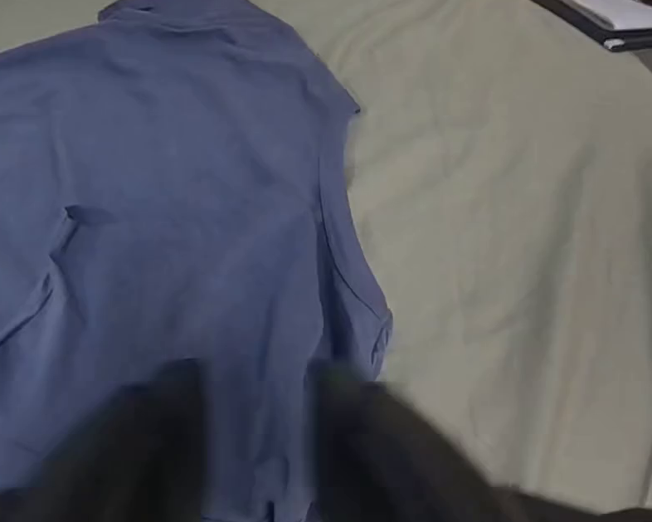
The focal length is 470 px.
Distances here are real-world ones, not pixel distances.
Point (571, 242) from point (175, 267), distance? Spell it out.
Two hundred fifty millimetres.

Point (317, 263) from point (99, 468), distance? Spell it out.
Two hundred five millimetres.

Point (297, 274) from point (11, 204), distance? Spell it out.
Two hundred twenty-five millimetres.

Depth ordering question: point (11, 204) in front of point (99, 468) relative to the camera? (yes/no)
No.

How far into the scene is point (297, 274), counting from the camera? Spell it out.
Two hundred sixty-three millimetres.

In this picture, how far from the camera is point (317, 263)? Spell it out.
Two hundred sixty-nine millimetres.

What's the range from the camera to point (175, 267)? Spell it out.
Two hundred sixty-nine millimetres.

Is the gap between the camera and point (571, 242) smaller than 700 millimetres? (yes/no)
Yes.

